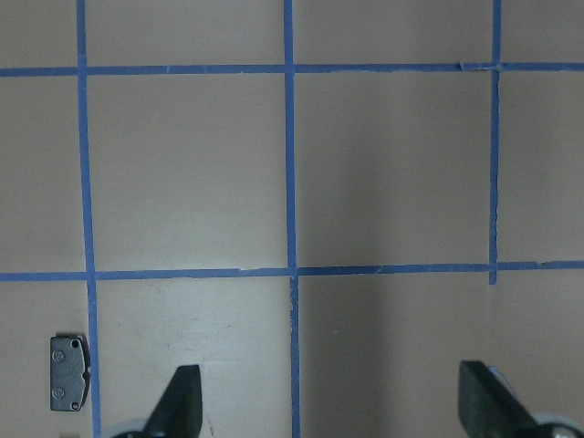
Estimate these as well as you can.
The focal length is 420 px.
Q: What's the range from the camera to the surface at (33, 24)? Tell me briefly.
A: Measured from the camera, the surface at (33, 24) is 48.6 centimeters away.
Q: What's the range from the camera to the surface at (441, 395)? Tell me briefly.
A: Measured from the camera, the surface at (441, 395) is 52.0 centimeters away.
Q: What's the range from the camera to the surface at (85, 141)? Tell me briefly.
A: Measured from the camera, the surface at (85, 141) is 49.5 centimeters away.
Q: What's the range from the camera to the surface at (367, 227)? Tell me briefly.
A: Measured from the camera, the surface at (367, 227) is 50.7 centimeters away.
